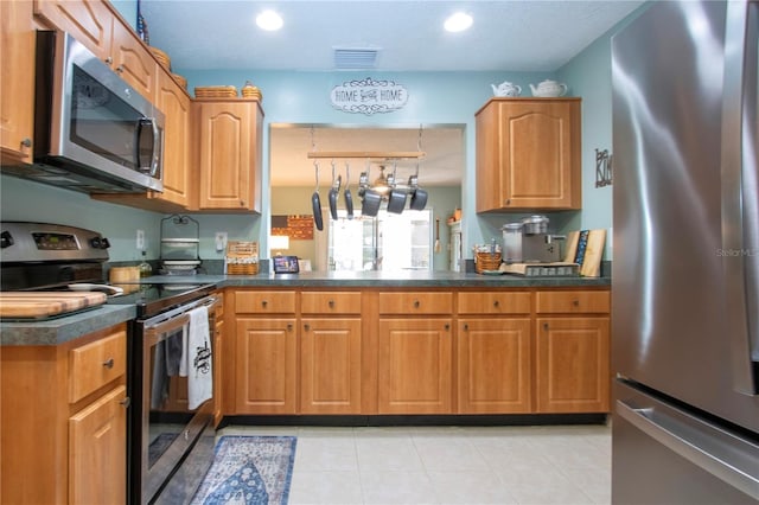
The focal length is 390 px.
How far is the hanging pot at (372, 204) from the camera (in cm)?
301.2
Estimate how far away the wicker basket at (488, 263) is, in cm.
285.2
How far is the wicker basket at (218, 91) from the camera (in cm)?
257.0
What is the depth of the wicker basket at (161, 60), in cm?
213.4
